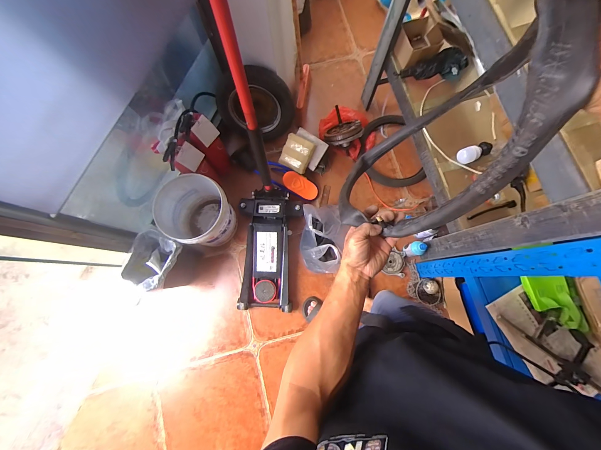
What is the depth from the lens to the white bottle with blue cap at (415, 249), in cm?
125.8
